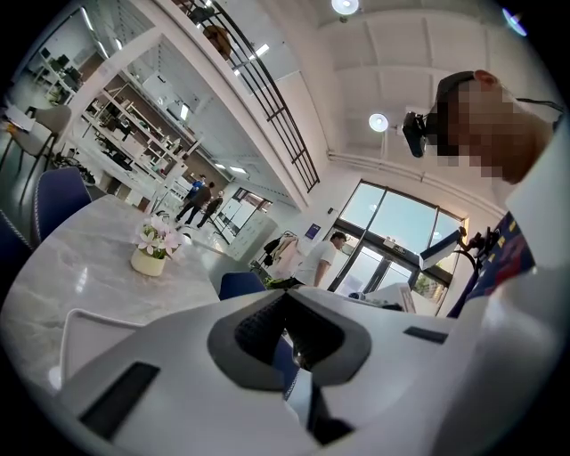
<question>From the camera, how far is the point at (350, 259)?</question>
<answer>About 3274 millimeters</answer>
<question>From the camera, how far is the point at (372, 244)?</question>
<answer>About 3197 millimeters</answer>
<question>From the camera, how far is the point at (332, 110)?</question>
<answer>About 3320 millimeters</answer>
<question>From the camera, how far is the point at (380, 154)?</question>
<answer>About 3621 millimeters</answer>
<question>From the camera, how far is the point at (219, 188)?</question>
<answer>About 5539 millimeters</answer>
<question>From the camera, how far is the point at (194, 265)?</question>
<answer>About 654 millimeters</answer>
